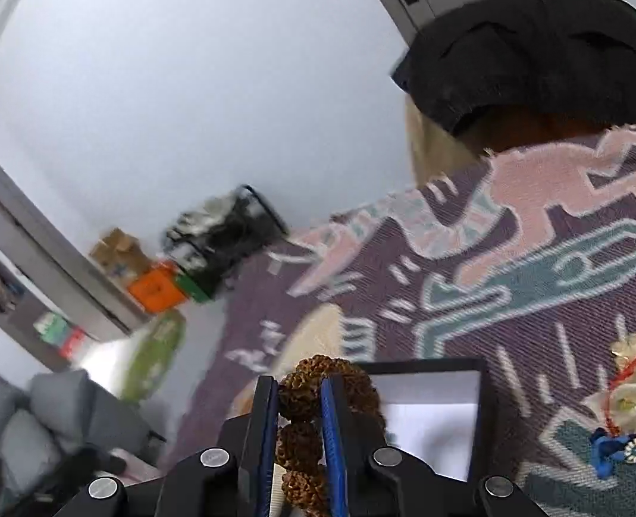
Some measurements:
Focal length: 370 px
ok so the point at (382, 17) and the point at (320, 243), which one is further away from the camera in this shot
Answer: The point at (382, 17).
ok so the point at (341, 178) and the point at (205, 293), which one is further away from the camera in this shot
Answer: The point at (205, 293).
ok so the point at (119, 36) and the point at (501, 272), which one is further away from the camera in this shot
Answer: The point at (119, 36).
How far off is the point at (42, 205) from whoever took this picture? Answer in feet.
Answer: 6.9 feet.
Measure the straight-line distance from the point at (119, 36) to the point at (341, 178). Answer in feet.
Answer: 4.5 feet.
